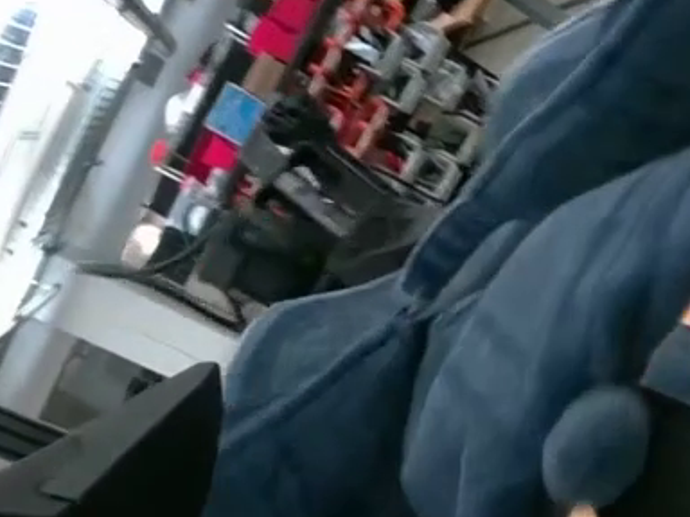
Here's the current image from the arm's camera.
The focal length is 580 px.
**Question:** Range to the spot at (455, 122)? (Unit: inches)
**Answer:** 86.6 in

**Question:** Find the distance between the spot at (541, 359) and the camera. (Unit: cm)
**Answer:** 8.6 cm

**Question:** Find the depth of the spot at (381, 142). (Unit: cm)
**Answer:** 222.4 cm

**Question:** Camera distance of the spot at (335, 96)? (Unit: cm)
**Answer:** 217.5 cm

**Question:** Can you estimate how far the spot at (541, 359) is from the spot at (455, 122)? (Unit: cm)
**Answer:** 220.8 cm

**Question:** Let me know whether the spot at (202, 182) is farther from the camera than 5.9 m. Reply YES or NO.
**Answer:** NO

